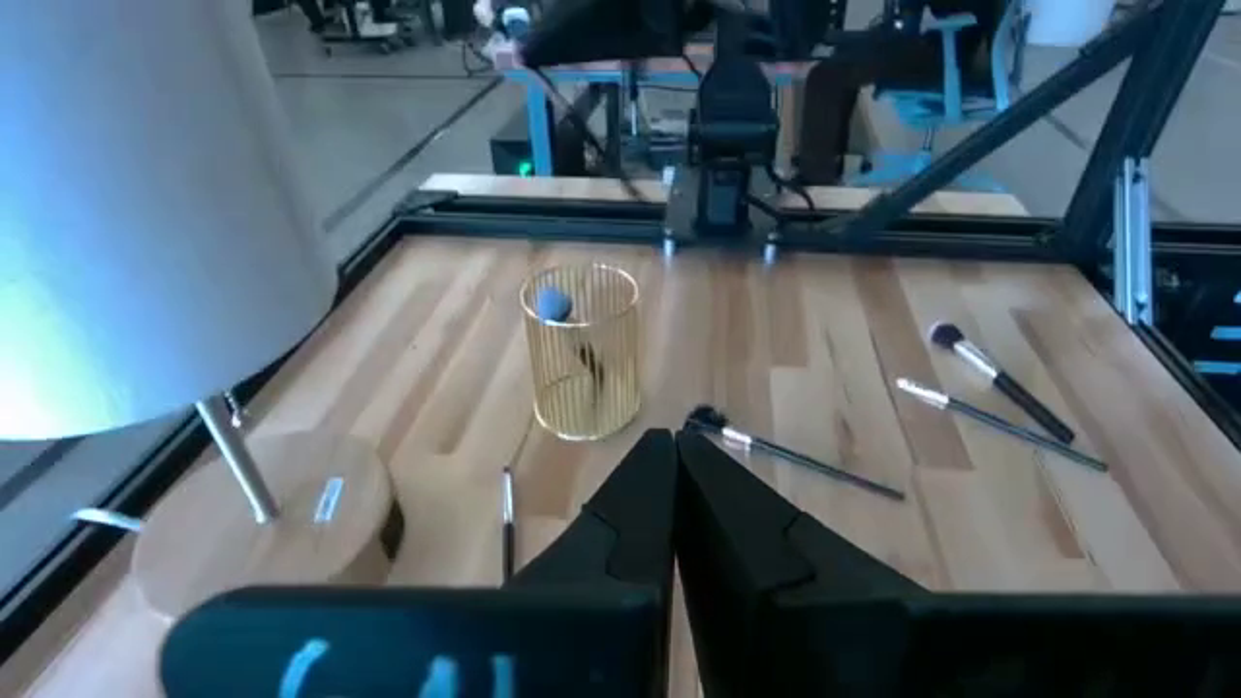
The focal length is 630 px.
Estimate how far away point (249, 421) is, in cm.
47.8
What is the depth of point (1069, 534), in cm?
37.9
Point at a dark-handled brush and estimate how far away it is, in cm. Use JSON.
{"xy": [945, 332], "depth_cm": 53.8}
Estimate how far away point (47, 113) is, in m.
0.18
